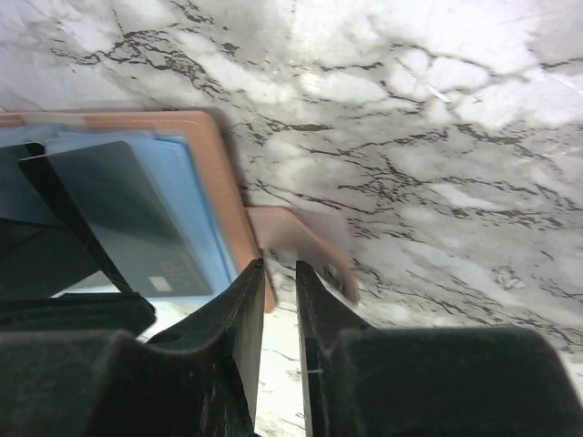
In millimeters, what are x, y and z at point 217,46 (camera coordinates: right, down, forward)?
(-23, -52, 106)

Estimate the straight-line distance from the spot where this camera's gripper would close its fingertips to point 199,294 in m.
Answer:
0.05

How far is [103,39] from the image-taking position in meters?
0.12

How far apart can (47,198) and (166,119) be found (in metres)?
0.08

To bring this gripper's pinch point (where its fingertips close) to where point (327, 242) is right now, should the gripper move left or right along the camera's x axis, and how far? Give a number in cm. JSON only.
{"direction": "right", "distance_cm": 1.9}

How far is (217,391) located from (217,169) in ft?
0.27

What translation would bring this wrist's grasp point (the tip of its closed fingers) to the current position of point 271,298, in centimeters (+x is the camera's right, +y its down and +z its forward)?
(-0.5, 1.8, 2.4)

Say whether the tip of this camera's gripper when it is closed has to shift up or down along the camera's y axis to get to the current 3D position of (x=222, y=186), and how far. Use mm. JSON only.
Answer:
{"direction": "up", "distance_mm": 32}

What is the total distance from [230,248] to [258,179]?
0.04 m

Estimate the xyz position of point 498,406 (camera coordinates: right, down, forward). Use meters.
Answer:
(0.017, 0.015, 0.029)

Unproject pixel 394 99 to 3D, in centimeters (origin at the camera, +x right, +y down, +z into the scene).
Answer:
(2.8, -3.3, 9.8)

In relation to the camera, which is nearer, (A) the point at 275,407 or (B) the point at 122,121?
(B) the point at 122,121

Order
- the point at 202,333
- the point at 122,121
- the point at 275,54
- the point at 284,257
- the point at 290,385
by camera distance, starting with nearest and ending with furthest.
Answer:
1. the point at 202,333
2. the point at 275,54
3. the point at 122,121
4. the point at 284,257
5. the point at 290,385

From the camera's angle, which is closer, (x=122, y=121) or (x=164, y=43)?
(x=164, y=43)

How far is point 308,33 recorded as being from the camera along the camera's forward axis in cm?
9.5

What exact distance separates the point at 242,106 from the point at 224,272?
0.254 feet

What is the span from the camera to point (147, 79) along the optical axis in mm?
121

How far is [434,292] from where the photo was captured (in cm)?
13.7

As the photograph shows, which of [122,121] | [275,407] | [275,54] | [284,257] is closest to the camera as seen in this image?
[275,54]

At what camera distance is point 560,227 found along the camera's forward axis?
10.4 cm

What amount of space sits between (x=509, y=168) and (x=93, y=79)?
142 mm

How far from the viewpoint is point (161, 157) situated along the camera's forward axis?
5.09 inches

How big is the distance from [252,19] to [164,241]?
9.8 centimetres

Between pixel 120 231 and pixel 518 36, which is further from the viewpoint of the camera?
pixel 120 231

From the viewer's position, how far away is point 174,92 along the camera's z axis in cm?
12.1

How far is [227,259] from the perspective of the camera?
15.6 centimetres

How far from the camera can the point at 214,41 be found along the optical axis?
105mm
